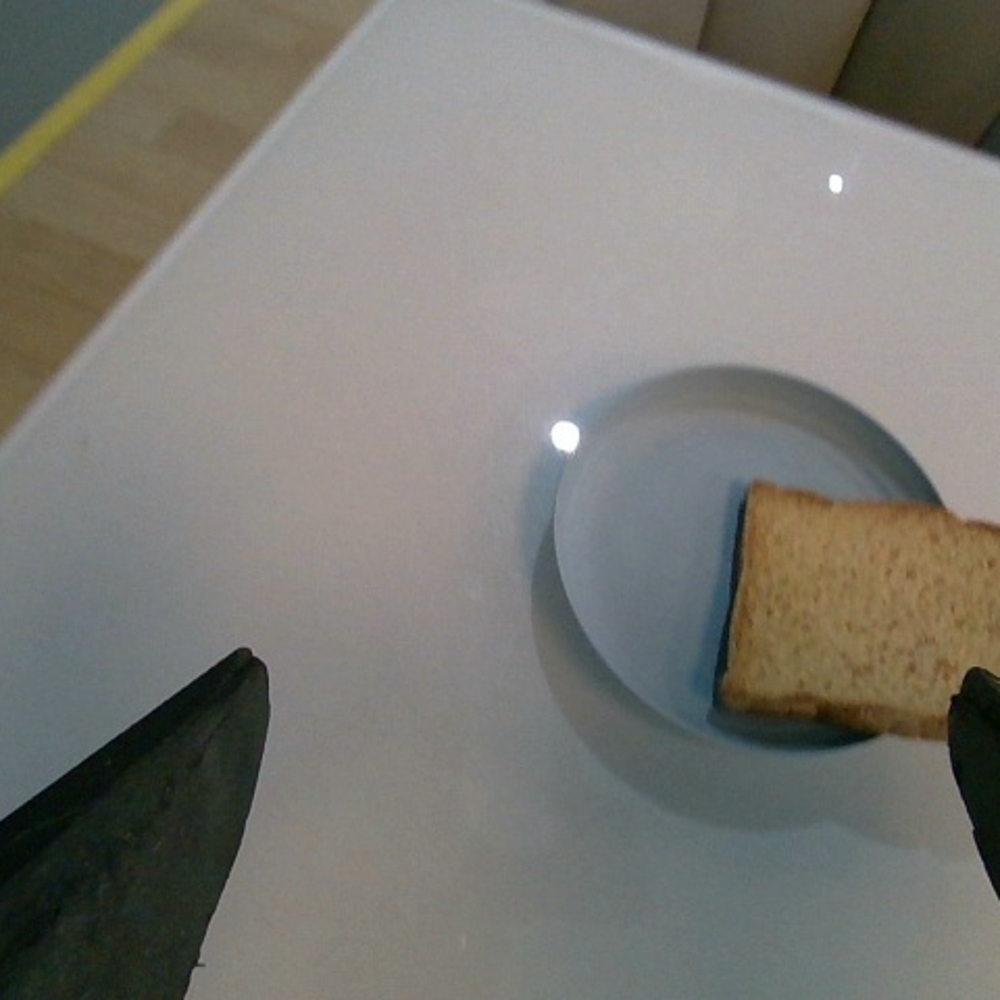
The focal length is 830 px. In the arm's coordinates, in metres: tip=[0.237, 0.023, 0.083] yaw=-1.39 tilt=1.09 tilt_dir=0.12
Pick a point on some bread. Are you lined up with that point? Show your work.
Bread: at (886, 611)
Going straight down, the gripper lands at: (454, 921)
Error right in the image ≈ 0.178 m
Error up in the image ≈ 0.121 m
Image right, in the arm's axes = (cos(yaw), sin(yaw)) = (cos(-1.39), sin(-1.39)) = (0.180, -0.984)
Image up, in the arm's axes = (-sin(yaw), cos(yaw)) = (0.984, 0.180)
Move = error right · image right + error up · image up = 0.178 · (0.180, -0.984) + 0.121 · (0.984, 0.180) = (0.151, -0.153) m
Target = tip + move = (0.237, 0.023) + (0.151, -0.153) = (0.388, -0.130) m
Distance to move = √(0.151² + (-0.153)²) = 0.215 m
Lined up (within 0.02 m)? 0.215 ≥ 0.02, so no
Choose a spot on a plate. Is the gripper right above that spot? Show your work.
Plate: at (646, 532)
Going straight down, the gripper lands at: (454, 921)
Error right in the image ≈ 0.082 m
Error up in the image ≈ 0.172 m
Image right, in the arm's axes = (cos(yaw), sin(yaw)) = (cos(-1.39), sin(-1.39)) = (0.180, -0.984)
Image up, in the arm's axes = (-sin(yaw), cos(yaw)) = (0.984, 0.180)
Move = error right · image right + error up · image up = 0.082 · (0.180, -0.984) + 0.172 · (0.984, 0.180) = (0.184, -0.050) m
Target = tip + move = (0.237, 0.023) + (0.184, -0.050) = (0.421, -0.027) m
Distance to move = √(0.184² + (-0.050)²) = 0.191 m
Lined up (within 0.02 m)? 0.191 ≥ 0.02, so no
